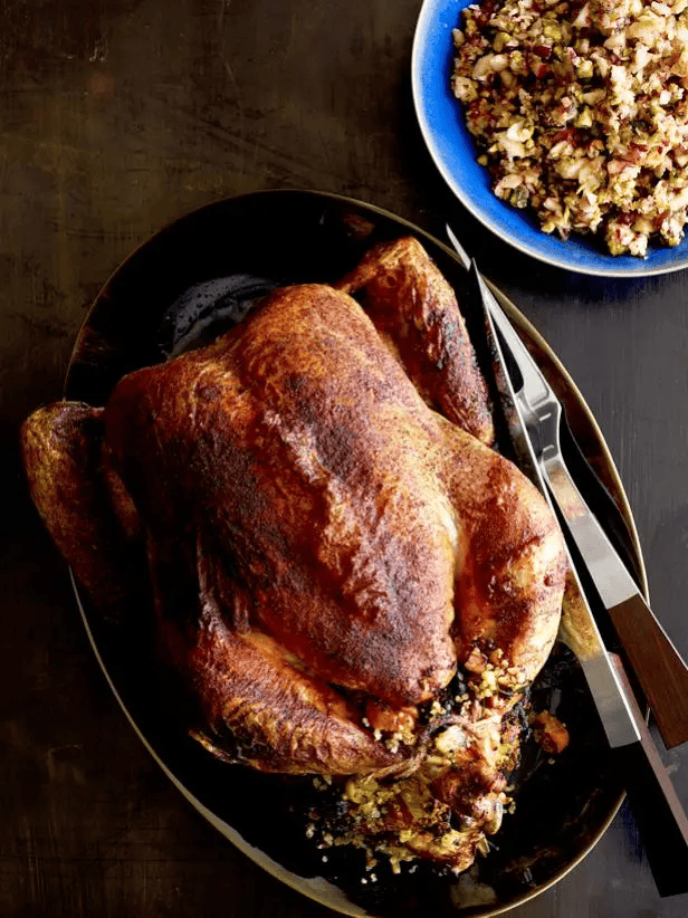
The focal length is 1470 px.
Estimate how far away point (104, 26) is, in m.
0.938
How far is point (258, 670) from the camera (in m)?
0.765
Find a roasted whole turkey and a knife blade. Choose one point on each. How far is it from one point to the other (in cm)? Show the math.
Roasted whole turkey: at (326, 546), depth ≈ 74.3 cm
Knife blade: at (574, 594), depth ≈ 84.3 cm
Offset across the image ≈ 14.5 cm
Depth offset = 84.3 - 74.3 = 10.0 cm
Total distance = √(offset across the image² + depth offset²) = √(14.5² + 10.0²) = 17.6 cm
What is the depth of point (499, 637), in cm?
76.6
